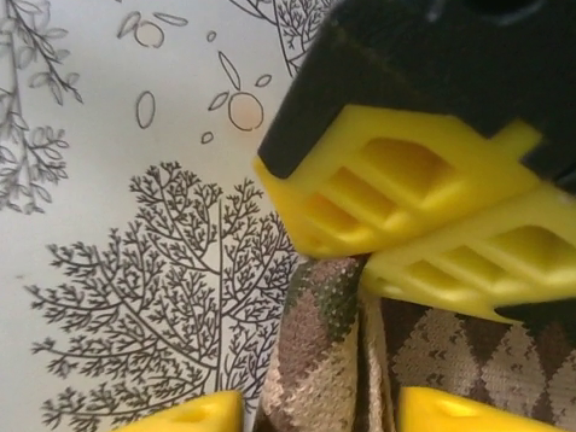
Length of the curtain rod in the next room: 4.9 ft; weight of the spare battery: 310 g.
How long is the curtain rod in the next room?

4.9 ft

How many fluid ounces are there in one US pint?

There are 16 US fluid ounces in one US pint.

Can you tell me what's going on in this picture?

A gripper with yellow, ribbed fingers is at a piece of patterned brown and tan knit fabric, over a white surface printed with dark branches, leaves and ovals.

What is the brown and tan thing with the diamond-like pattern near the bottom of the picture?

It looks like a piece of knitted fabric, possibly a sock.

